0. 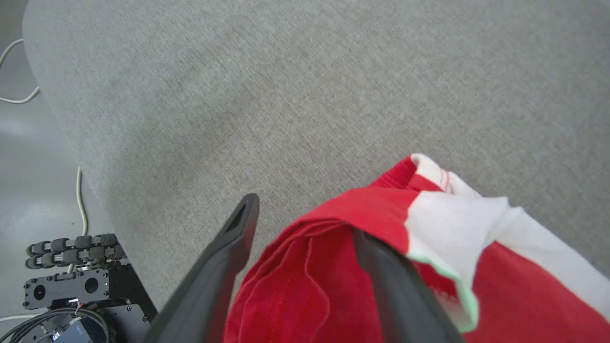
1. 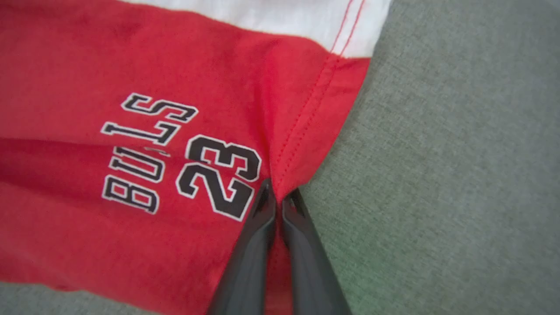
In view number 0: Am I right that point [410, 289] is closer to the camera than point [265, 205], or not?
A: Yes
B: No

A

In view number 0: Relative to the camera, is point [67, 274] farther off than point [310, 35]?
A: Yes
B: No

A

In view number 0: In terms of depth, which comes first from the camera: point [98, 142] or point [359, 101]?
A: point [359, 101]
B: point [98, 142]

A

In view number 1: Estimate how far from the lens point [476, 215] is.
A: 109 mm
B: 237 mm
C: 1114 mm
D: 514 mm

A

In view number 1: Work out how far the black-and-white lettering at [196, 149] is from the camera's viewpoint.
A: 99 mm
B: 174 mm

A

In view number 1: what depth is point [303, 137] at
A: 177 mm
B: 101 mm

B

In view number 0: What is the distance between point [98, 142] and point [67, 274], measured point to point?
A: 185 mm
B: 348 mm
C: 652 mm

B

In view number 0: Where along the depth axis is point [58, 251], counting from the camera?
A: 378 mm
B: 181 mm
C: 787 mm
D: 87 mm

A

